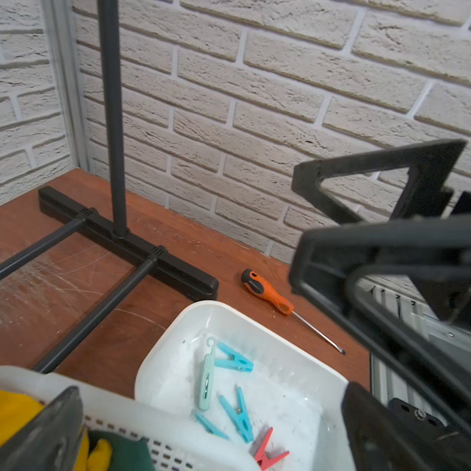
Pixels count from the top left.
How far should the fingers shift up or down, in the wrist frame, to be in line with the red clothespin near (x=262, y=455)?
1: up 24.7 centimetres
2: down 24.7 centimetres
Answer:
2
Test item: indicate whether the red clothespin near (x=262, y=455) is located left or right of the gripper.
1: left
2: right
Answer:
2
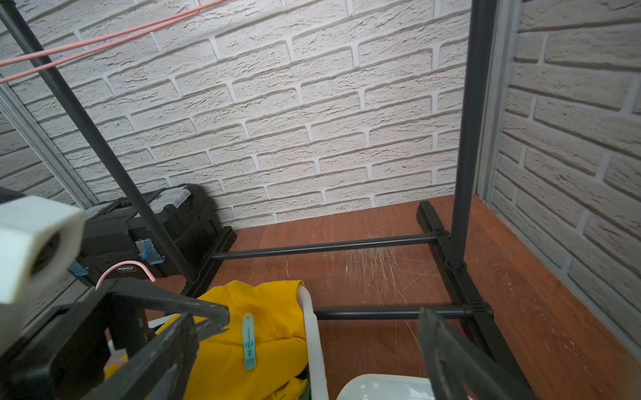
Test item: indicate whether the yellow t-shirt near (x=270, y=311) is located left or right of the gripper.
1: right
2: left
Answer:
2
